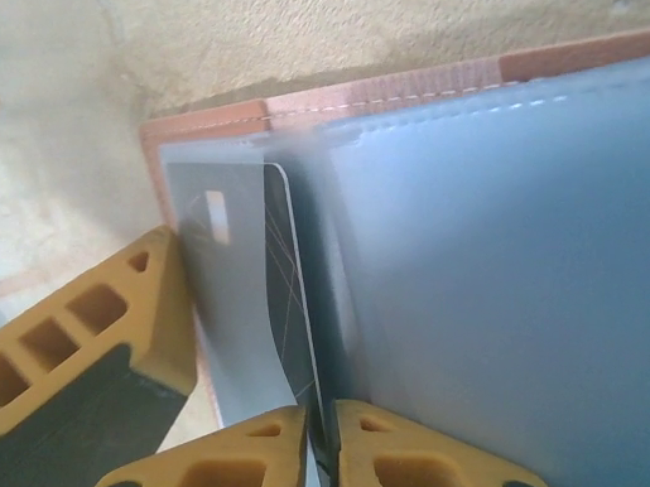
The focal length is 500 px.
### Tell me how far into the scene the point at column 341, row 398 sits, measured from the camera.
0.098 m, roughly.

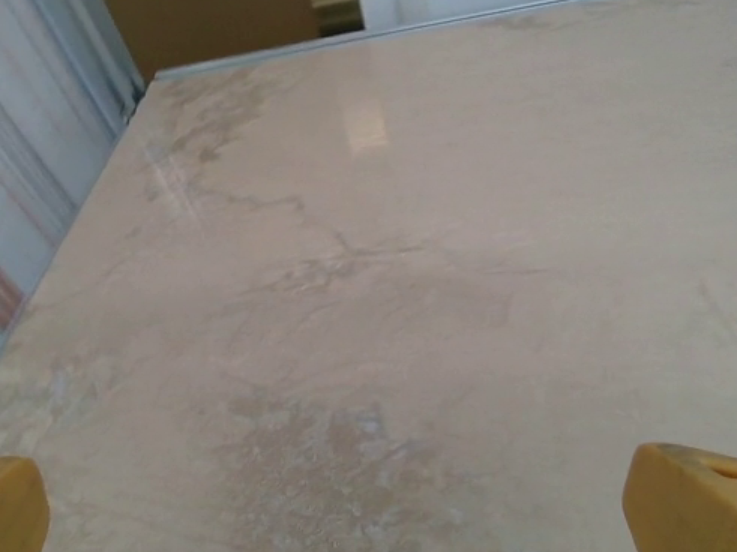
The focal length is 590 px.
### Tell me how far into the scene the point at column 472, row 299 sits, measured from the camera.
0.285 m, roughly.

